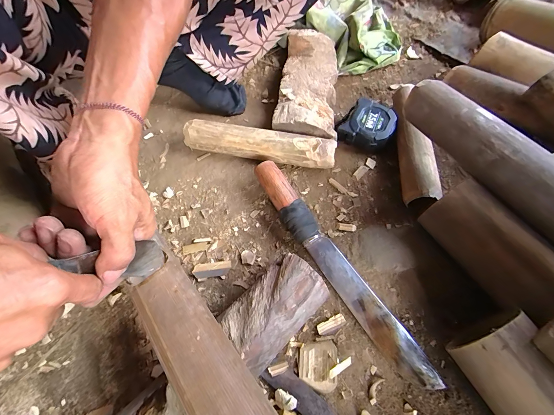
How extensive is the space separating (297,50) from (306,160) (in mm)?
299

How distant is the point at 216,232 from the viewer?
0.405 meters

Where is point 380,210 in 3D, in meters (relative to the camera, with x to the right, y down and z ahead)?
(0.155, 0.004, 0.413)

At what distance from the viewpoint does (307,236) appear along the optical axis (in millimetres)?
366

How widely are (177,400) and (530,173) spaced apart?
403mm

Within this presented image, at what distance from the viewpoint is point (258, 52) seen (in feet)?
1.543

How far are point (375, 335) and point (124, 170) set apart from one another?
31.4cm

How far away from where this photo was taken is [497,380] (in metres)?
0.248

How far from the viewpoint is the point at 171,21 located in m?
0.245

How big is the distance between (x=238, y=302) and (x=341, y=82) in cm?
48.5

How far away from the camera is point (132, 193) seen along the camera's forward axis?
0.689ft

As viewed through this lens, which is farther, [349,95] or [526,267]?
[349,95]

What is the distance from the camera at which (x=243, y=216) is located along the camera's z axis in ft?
1.361

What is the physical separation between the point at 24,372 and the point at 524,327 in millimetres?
528

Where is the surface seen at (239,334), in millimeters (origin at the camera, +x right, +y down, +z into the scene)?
(-38, 130, 282)

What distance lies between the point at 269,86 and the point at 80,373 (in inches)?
22.06

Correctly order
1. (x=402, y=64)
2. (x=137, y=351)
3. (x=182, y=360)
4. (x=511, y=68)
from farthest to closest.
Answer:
(x=402, y=64) > (x=511, y=68) > (x=137, y=351) > (x=182, y=360)

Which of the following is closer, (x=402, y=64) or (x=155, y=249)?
(x=155, y=249)

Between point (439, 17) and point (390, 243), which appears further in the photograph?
point (439, 17)

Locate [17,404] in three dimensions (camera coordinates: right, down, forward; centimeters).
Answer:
(-28.4, 21.6, 30.1)

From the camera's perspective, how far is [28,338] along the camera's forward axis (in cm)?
15.5

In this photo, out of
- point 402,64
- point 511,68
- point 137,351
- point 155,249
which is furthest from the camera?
point 402,64

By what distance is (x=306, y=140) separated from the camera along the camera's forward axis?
0.421 meters
